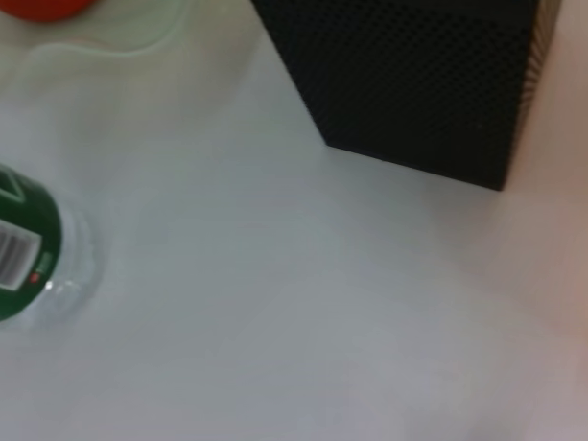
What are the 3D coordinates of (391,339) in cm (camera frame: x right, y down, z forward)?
(3.4, 4.2, 20.3)

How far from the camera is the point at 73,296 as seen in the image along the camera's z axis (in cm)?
23.1

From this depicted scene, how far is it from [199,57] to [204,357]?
0.429 feet

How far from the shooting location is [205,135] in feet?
0.81

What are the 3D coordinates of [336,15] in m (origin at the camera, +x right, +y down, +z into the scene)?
(0.010, -0.050, 0.143)

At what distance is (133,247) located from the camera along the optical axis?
0.24m

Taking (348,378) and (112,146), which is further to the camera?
(112,146)

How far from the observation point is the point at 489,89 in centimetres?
14.8

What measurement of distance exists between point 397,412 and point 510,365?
40 mm

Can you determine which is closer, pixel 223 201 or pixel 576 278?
pixel 576 278

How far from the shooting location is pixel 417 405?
0.638 ft

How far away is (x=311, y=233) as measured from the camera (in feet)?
0.73

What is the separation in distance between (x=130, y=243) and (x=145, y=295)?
0.02 m

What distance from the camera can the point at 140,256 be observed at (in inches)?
9.36

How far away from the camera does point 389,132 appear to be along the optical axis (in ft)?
0.64

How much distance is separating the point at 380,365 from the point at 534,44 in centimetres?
11.6

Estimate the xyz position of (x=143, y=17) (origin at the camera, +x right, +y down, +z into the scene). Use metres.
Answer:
(-0.070, -0.094, 0.273)

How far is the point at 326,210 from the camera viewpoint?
0.731 feet

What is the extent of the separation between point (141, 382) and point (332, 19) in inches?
5.93

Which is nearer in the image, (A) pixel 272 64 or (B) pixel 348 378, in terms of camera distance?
(B) pixel 348 378

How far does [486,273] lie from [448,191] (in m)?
0.03
